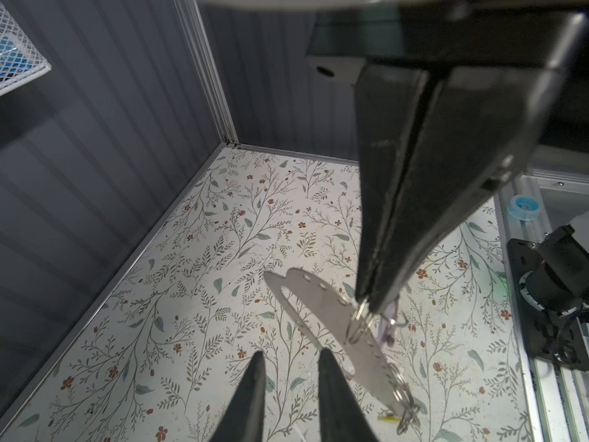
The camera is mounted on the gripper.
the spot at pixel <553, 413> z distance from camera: 0.329 metres
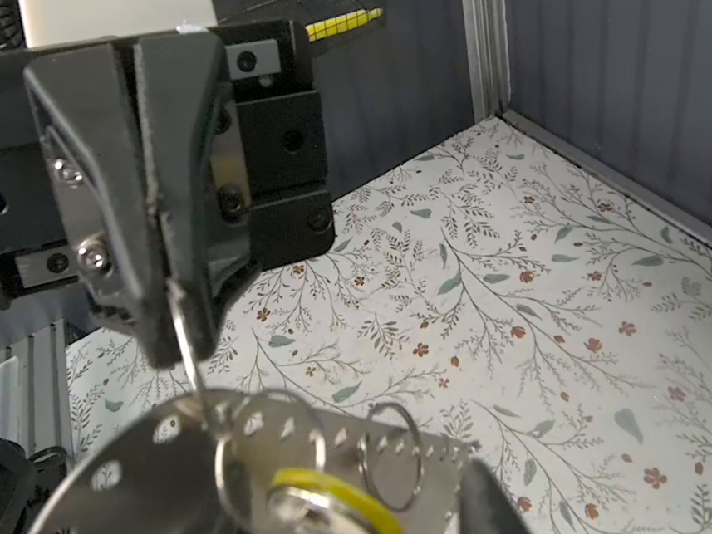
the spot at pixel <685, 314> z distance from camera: 0.580 metres
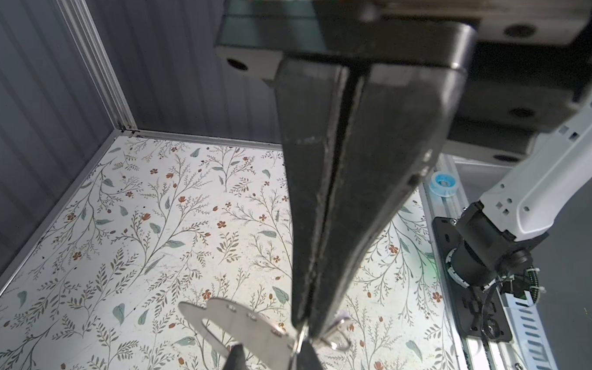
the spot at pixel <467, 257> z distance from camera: 0.464 metres
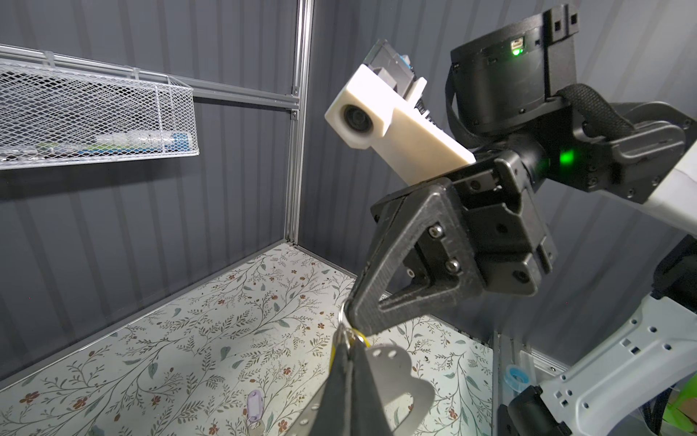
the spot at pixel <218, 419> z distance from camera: 0.400 metres
